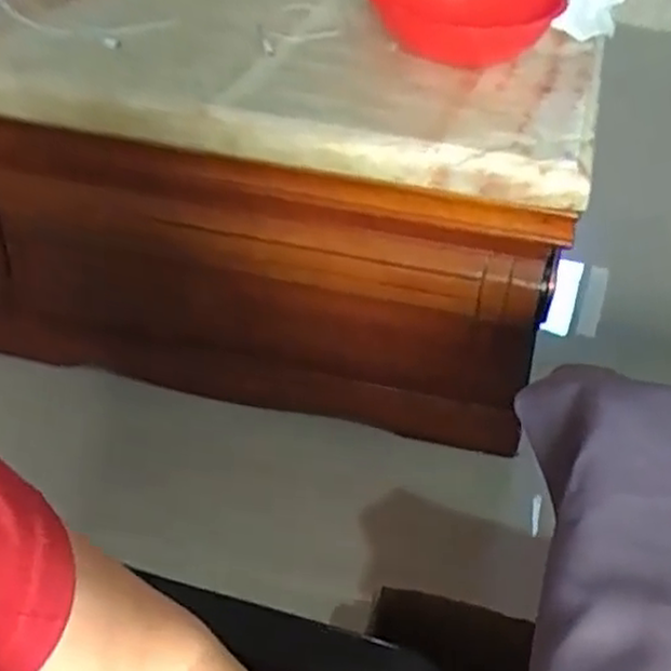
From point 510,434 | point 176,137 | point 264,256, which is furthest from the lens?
point 510,434

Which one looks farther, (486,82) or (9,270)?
(9,270)

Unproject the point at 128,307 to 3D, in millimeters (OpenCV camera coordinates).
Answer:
(-301, -41, 1218)

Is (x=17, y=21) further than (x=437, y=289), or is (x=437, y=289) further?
(x=17, y=21)

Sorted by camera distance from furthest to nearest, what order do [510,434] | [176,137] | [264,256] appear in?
[510,434] > [264,256] > [176,137]

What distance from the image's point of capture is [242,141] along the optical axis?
0.938 meters

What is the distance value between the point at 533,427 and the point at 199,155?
566 mm

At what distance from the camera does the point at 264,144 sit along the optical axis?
93.2 cm

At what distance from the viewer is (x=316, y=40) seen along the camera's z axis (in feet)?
3.620

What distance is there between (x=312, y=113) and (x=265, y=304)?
28.7 centimetres

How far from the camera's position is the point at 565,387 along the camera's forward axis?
0.553 meters

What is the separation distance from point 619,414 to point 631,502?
74 mm

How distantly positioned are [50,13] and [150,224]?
324 millimetres

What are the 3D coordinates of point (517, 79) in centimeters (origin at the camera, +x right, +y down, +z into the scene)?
(22.9, -32.2, 98.9)

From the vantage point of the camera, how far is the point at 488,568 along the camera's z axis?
1.138 m

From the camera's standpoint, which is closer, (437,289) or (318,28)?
(437,289)

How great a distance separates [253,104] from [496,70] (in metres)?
0.313

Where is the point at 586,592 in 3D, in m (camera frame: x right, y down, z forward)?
(0.133, 0.136, 0.407)

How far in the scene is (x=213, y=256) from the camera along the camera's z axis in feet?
3.552

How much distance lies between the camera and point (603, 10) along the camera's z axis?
1194 mm

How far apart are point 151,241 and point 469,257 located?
42.8cm

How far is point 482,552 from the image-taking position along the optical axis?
1134 millimetres

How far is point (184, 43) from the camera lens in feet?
3.568
